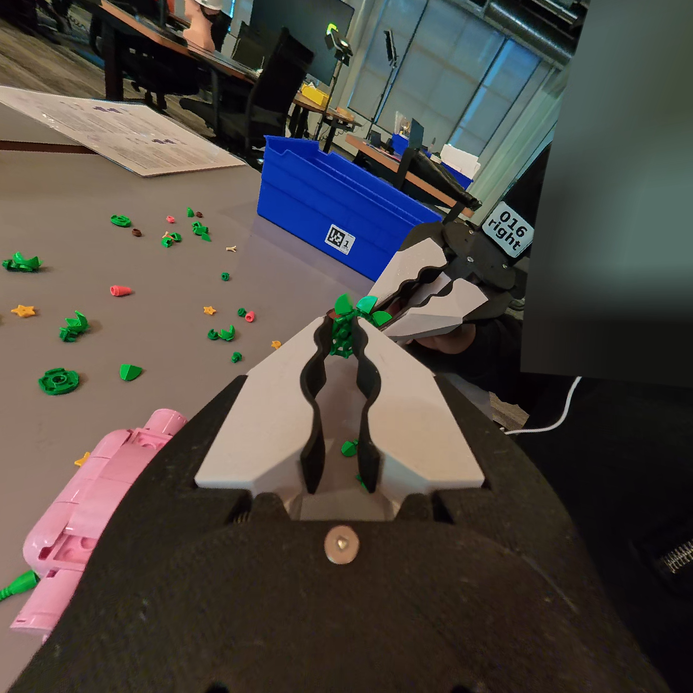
<question>Find the depth of pixel (583, 522). Round it.</question>
<answer>18 centimetres.</answer>
<question>Which object, pixel (427, 399) or pixel (343, 405), has more distance to the camera?</question>
<answer>Pixel (343, 405).</answer>
<question>What distance is pixel (428, 326) from the camera at? Round it.</question>
<answer>18 centimetres.</answer>
<question>Would pixel (251, 335) be more than 10 centimetres from the camera in this shot?</question>
<answer>Yes.</answer>
<question>depth of pixel (138, 314)
Round it.</question>
<answer>22 centimetres.</answer>
